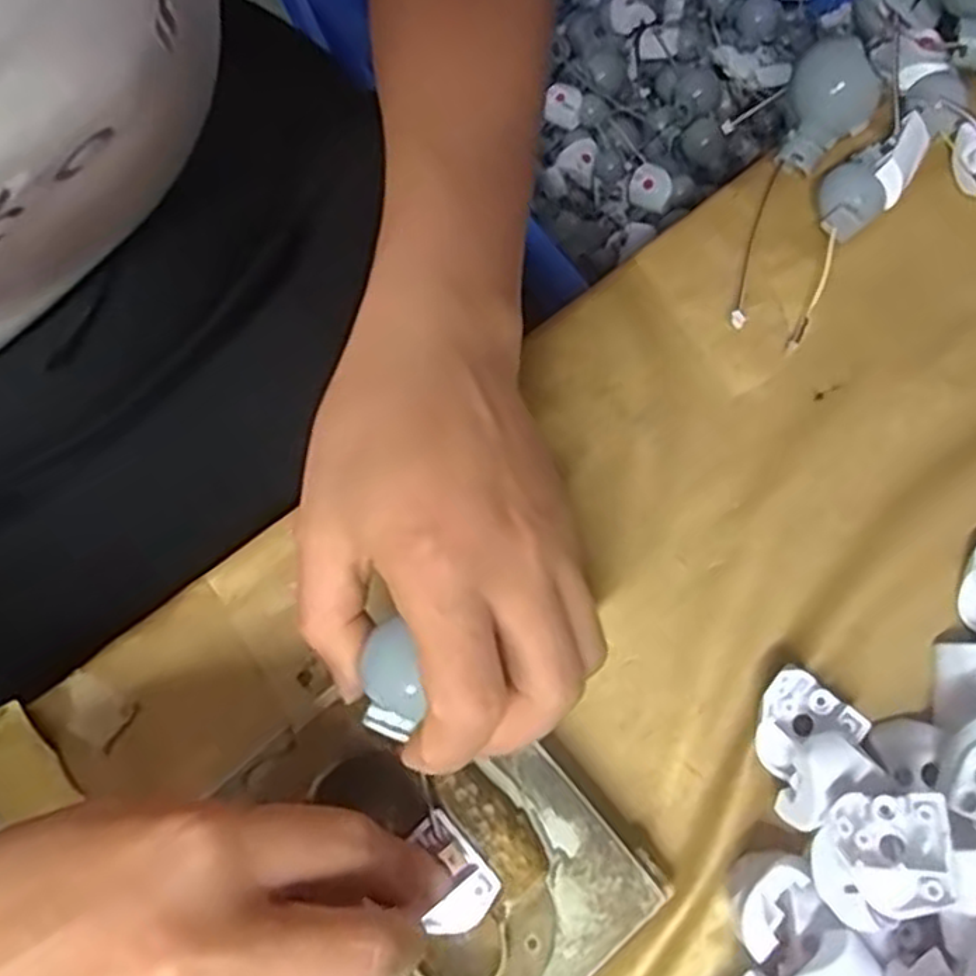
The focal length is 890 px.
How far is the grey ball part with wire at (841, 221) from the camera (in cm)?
33.9
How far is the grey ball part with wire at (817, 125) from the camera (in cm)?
34.0
